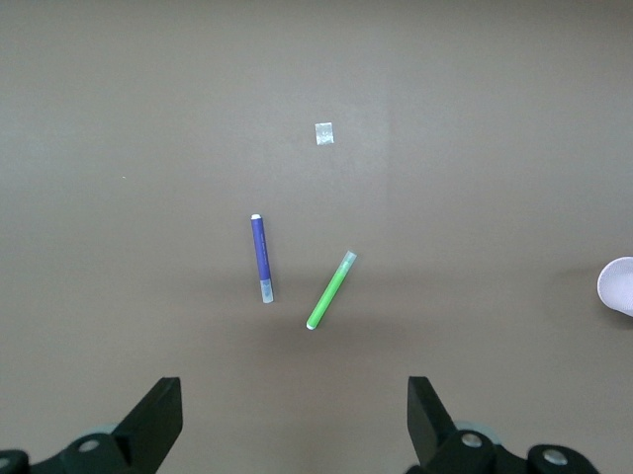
1. I want to point straight at the small pale scrap at x=323, y=128. In my camera view, up or down? Format: JSON
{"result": "up"}
2. If I'm the end effector, what's the offset to the purple pen at x=255, y=219 from my fingertips, in m? Format: JSON Positive means right and down and forward.
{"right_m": -0.083, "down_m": -0.059, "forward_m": 0.397}
3. In this picture, the small pale scrap at x=323, y=128 is left of the gripper or right? Format: JSON
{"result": "right"}
4. Tell me if the green pen at x=332, y=286 is further right than the fingers. Format: JSON
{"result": true}
5. What advance is still needed to bring the fingertips level with the green pen at x=332, y=286, in m? Format: JSON
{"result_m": 0.391}
6. Estimate the camera's range to the small pale scrap at x=323, y=128. Give it in m. Format: JSON
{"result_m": 0.542}
